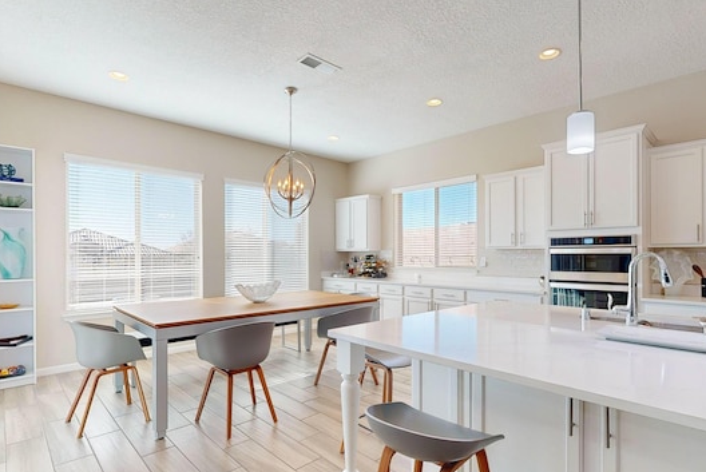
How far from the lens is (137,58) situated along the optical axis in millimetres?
3231

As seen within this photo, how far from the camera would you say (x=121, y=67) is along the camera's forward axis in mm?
3398

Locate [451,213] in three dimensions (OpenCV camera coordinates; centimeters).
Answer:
(139, -31, 533)

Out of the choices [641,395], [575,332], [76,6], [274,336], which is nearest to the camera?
[641,395]

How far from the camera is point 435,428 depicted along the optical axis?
1343 mm

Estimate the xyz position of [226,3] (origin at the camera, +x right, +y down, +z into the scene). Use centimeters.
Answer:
(-81, -149, 252)

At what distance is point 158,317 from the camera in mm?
2757

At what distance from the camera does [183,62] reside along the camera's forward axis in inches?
130

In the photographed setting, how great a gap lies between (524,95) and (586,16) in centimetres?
134

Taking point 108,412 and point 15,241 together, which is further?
point 15,241

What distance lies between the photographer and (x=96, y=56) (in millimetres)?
3218

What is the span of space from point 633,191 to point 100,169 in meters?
5.40

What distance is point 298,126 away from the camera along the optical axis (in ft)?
16.1

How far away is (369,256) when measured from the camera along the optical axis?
6334mm

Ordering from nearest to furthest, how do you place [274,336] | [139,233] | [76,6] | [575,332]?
[575,332], [76,6], [139,233], [274,336]

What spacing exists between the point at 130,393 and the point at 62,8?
2896 mm

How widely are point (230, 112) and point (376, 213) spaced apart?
271 cm

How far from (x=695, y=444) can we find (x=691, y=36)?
3.15 meters

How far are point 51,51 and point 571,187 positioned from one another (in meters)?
4.69

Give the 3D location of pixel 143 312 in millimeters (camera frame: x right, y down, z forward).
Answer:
(-1646, 605, 2986)

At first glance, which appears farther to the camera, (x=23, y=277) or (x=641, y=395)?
(x=23, y=277)

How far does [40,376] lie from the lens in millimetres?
3800

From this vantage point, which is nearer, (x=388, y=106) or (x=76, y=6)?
(x=76, y=6)
